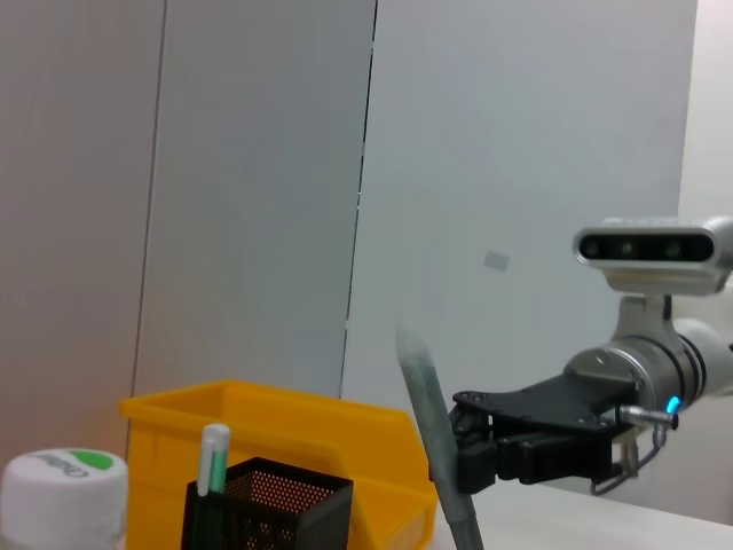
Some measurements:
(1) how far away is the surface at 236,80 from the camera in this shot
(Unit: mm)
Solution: approximately 692 mm
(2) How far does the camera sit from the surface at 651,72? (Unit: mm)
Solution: approximately 831 mm
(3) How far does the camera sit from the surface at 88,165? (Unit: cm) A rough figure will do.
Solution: approximately 54 cm
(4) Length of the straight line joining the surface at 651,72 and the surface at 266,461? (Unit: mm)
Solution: approximately 665 mm
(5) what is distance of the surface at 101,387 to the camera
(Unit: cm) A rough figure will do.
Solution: approximately 56 cm
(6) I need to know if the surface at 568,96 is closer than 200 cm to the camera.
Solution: yes
